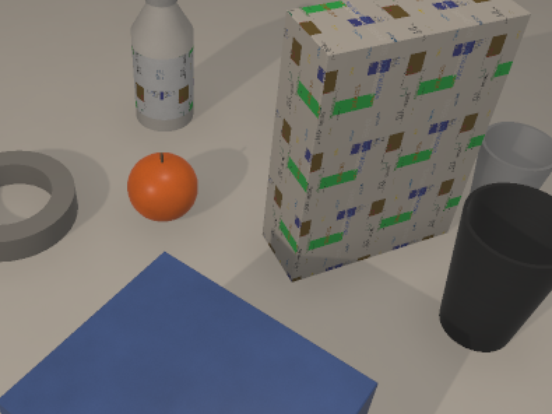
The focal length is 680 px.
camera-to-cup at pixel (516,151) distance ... 63.4 centimetres
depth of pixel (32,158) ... 61.1 centimetres
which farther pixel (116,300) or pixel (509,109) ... pixel (509,109)
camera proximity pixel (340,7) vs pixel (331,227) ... pixel (340,7)
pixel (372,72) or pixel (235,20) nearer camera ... pixel (372,72)
